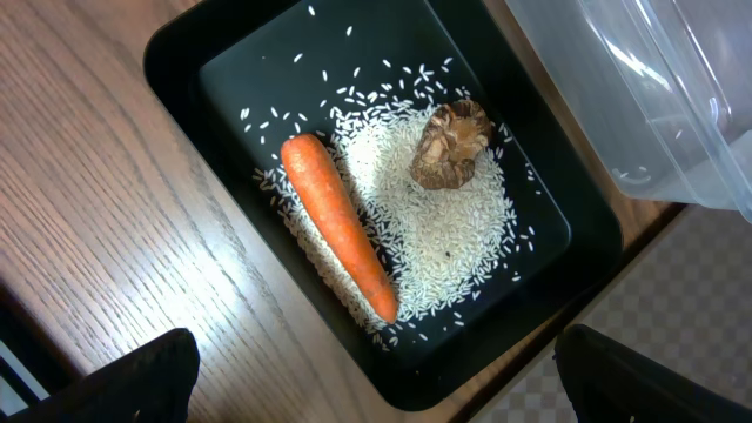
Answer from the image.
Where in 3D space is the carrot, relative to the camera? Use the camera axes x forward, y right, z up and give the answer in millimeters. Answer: (226, -43, 31)
